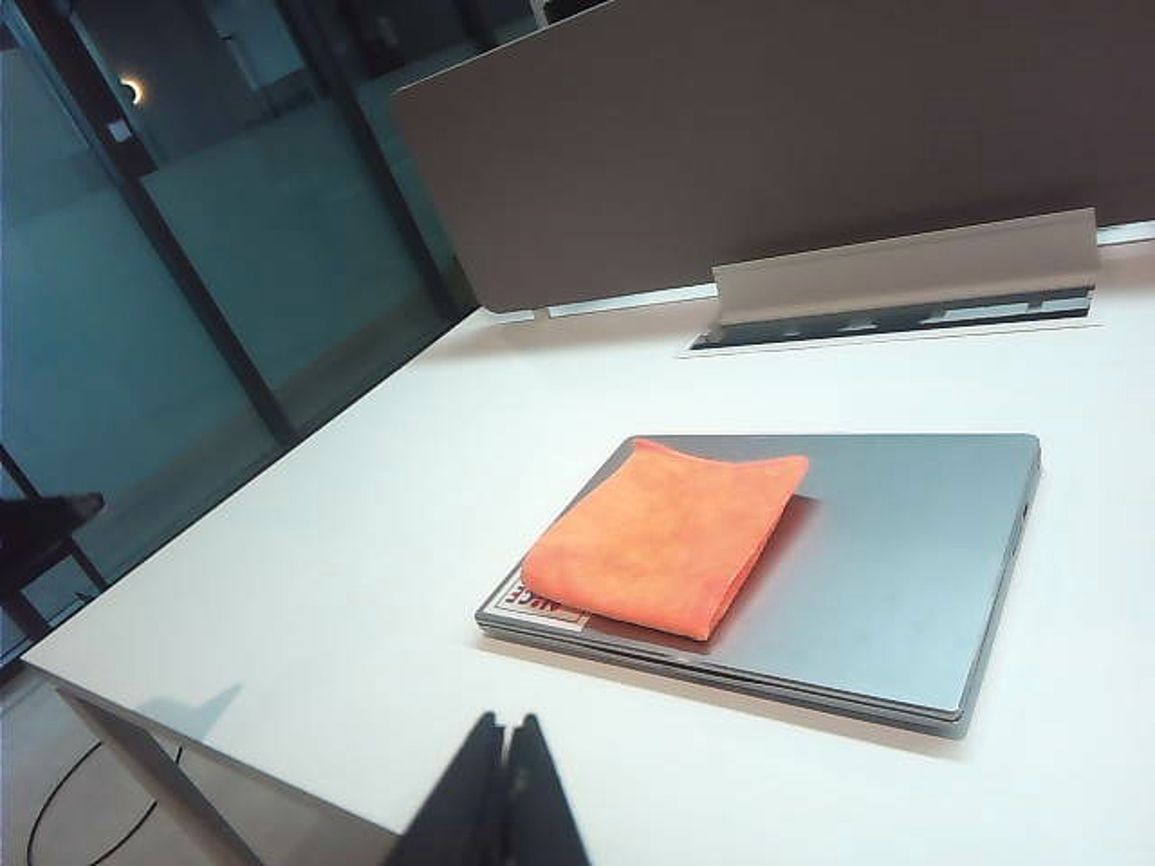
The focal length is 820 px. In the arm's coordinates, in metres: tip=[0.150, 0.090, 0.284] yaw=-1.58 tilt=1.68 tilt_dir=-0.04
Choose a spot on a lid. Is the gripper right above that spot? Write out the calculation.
Lid: at (885, 560)
Where the gripper would land: below the image
Gap right in the image ≈ 0.097 m
Gap up in the image ≈ 0.332 m
Image right, in the arm's axes = (cos(yaw), sin(yaw)) = (cos(-1.58), sin(-1.58)) = (-0.009, -1.000)
Image up, in the arm's axes = (-sin(yaw), cos(yaw)) = (1.000, -0.009)
Move = gap right × image right + gap up × image up = 0.097 × (-0.009, -1.000) + 0.332 × (1.000, -0.009) = (0.331, -0.100) m
Target = tip + move = (0.150, 0.090) + (0.331, -0.100) = (0.481, -0.010) m
Distance to move = √(0.331² + (-0.100)²) = 0.346 m
Lined up (within 0.02 m)? 0.346 ≥ 0.02, so no
